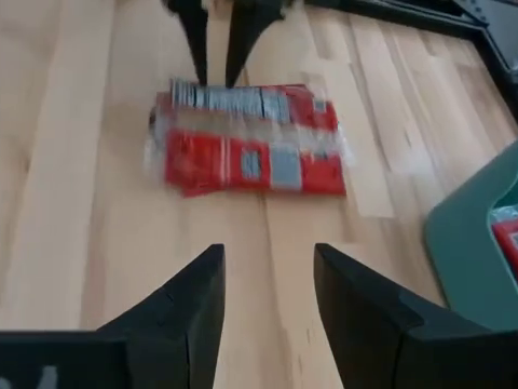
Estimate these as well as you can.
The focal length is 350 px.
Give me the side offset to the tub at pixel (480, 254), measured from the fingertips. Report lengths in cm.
Roughly 17.3 centimetres right.
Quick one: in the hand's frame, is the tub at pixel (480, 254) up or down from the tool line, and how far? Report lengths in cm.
It's 7.9 centimetres down in the gripper's frame.
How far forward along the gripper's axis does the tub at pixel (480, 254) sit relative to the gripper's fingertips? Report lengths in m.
Approximately 0.137 metres.
